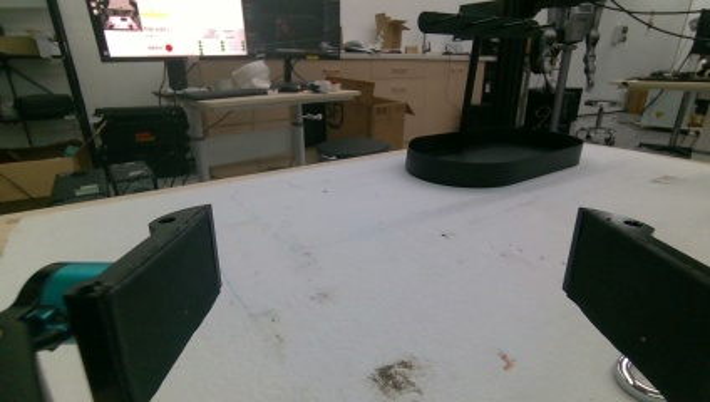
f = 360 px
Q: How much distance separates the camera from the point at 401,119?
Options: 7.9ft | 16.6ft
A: 7.9ft
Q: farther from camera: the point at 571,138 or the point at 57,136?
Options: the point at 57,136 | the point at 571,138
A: the point at 57,136
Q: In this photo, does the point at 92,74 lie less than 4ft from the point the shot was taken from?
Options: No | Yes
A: No
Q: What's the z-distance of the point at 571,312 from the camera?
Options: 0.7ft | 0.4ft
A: 0.7ft
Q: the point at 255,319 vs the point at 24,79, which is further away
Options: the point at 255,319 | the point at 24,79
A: the point at 24,79
